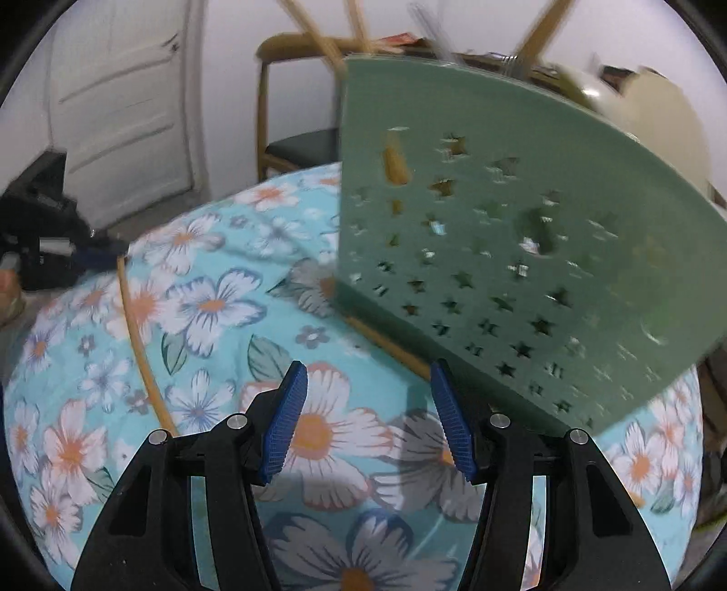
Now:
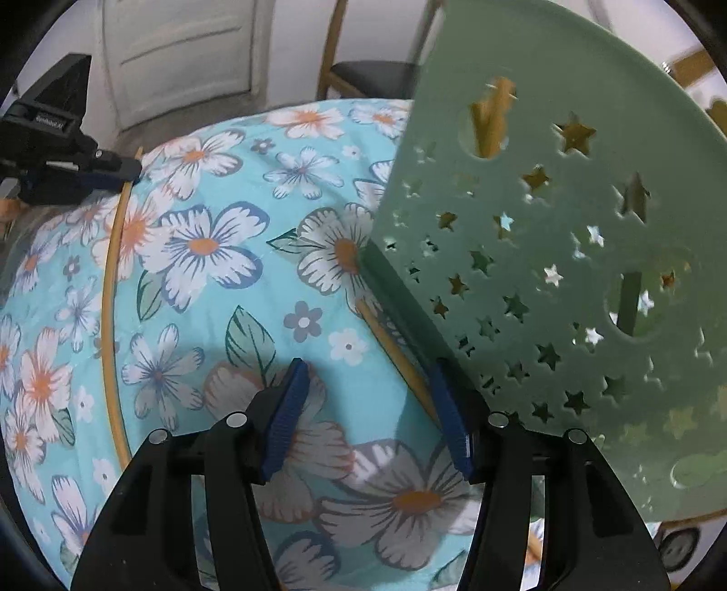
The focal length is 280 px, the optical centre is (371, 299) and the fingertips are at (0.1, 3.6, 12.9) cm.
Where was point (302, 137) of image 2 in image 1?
[269, 210]
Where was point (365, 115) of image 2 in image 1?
[313, 182]
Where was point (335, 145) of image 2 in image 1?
[296, 210]
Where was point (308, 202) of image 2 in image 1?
[289, 257]
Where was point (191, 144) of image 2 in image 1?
[174, 230]
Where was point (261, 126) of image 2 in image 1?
[232, 206]
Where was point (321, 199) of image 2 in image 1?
[299, 253]
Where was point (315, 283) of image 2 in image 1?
[314, 312]
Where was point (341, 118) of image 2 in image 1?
[295, 188]
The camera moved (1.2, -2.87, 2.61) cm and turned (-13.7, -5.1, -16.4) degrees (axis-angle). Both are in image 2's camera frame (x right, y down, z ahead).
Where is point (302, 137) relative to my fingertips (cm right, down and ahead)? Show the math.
In image 1: (269, 210)
Lens distortion: too large to triangulate
Estimated depth: about 16.9 cm
Right of the camera: about -4.8 cm
Down from the camera: about -11.3 cm
Offset = (right, down, depth) - fingertips = (-4.8, -11.3, 16.9) - (0.1, 3.6, 12.9) = (-4.9, -14.9, 4.0) cm
Is that point where the fingertips would close? no
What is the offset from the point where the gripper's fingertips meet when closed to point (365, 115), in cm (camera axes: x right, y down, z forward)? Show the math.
In image 1: (313, 182)
Lens distortion: too large to triangulate
Estimated depth: about 20.3 cm
Right of the camera: about -0.5 cm
Down from the camera: about -15.7 cm
Offset = (right, down, depth) - fingertips = (-0.5, -15.7, 20.3) - (0.1, 3.6, 12.9) = (-0.6, -19.3, 7.4) cm
Is that point where the fingertips would close? no
